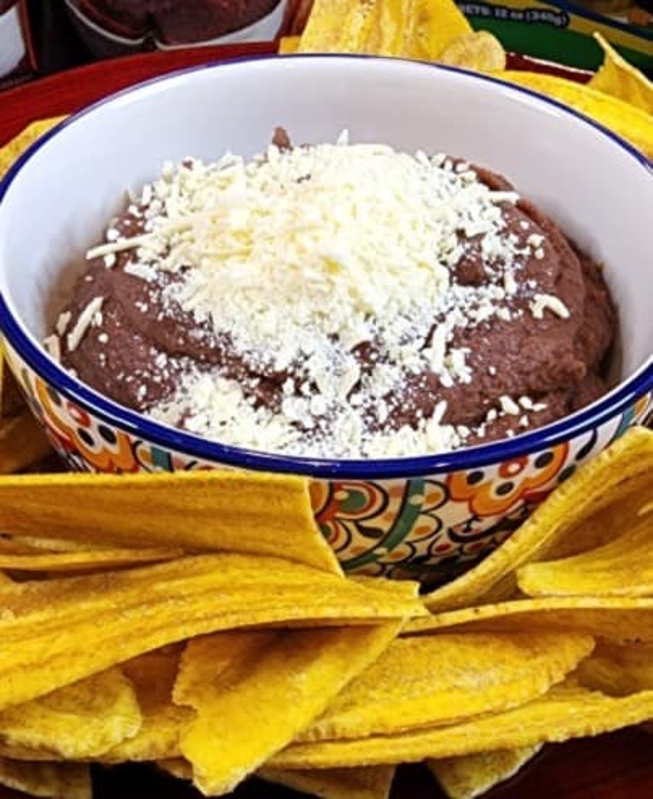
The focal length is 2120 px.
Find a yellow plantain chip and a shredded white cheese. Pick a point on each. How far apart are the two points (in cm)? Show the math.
Yellow plantain chip: at (448, 679), depth: about 43.0 cm
Shredded white cheese: at (324, 287), depth: about 45.1 cm
Gap across the image: about 8.4 cm
Depth gap = 45.1 - 43.0 = 2.1 cm
Straight-line distance = sqrt(gap across the image^2 + depth gap^2) = sqrt(8.4^2 + 2.1^2) = 8.7 cm
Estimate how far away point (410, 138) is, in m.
0.541
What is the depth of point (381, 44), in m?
0.570
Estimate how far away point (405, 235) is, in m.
0.463
